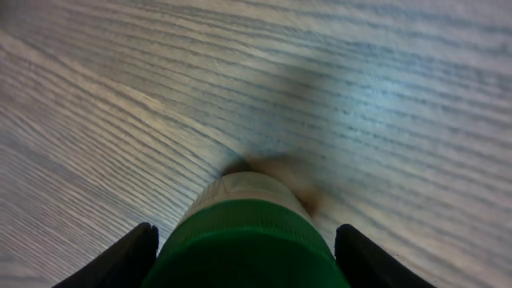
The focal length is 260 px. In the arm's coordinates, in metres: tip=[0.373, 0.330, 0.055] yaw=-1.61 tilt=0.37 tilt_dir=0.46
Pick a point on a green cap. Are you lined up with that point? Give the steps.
Green cap: pixel (249, 239)
Where the gripper would land: (253, 238)
Offset right in the picture ≈ 0.002 m
Offset up in the picture ≈ 0.008 m
Picture right, in the arm's axes = (cos(yaw), sin(yaw)) = (cos(-1.61), sin(-1.61)) = (-0.039, -0.999)
Picture up, in the arm's axes = (-sin(yaw), cos(yaw)) = (0.999, -0.039)
Move = offset right × picture right + offset up × picture up = 0.002 × (-0.039, -0.999) + 0.008 × (0.999, -0.039) = (0.008, -0.002) m
New position = tip + move = (0.373, 0.330) + (0.008, -0.002) = (0.381, 0.328) m
Distance to move = √(0.008² + (-0.002)²) = 0.008 m
Lined up (within 0.02 m)? 0.008 < 0.02, so yes
